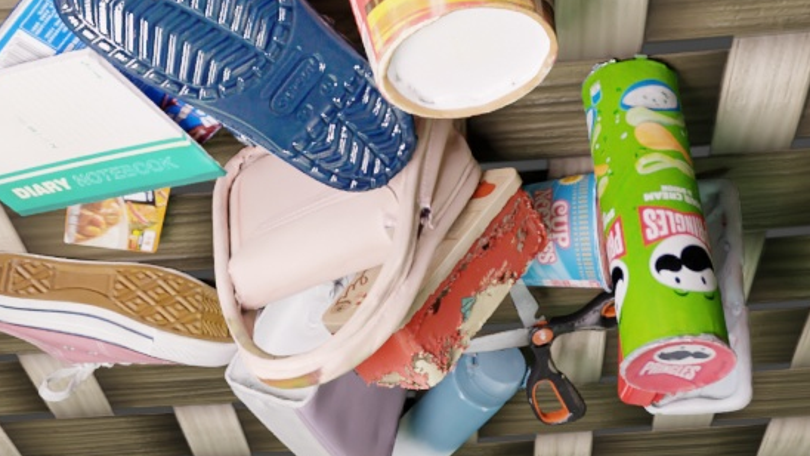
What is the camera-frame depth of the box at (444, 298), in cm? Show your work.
Edge pixels: (354, 369), (542, 218)
True span parallel to the image plane ~ 17.2 cm
Span in pixels = sqrt((542 - 354)**2 + (369 - 218)**2) = 241 px
Focal length ~ 1360 px
Depth = focal length * true span / span in pixels = 1360 * 17.2 / 241 = 97.1 cm
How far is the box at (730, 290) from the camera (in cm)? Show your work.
Edge pixels: (733, 183), (678, 417)
True span parallel to the image plane ~ 17.9 cm
Span in pixels = sqrt((733 - 678)**2 + (417 - 183)**2) = 240 px
Depth = focal length * true span / span in pixels = 1360 * 17.9 / 240 = 101.4 cm
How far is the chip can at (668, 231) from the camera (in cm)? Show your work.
Edge pixels: (638, 57), (679, 396)
True span parallel to the image plane ~ 23.1 cm
Span in pixels = sqrt((679 - 638)**2 + (396 - 57)**2) = 341 px
Depth = focal length * true span / span in pixels = 1360 * 23.1 / 341 = 92.1 cm
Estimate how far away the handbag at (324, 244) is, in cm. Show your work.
Edge pixels: (214, 187), (476, 187)
True span parallel to the image plane ~ 18.3 cm
Span in pixels = 476 - 214 = 262 px
Depth = focal length * true span / span in pixels = 1360 * 18.3 / 262 = 95.0 cm
